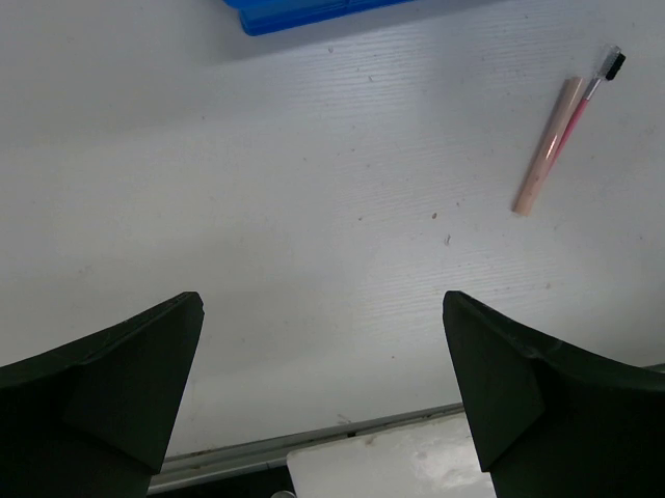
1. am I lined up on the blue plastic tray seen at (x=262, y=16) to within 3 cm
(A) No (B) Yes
A
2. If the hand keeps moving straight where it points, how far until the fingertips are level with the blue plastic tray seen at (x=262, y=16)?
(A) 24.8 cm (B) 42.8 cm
A
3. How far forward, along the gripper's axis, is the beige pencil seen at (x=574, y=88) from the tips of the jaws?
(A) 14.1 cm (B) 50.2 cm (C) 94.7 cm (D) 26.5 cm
D
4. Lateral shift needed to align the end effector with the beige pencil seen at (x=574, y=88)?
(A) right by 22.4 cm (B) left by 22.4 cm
A
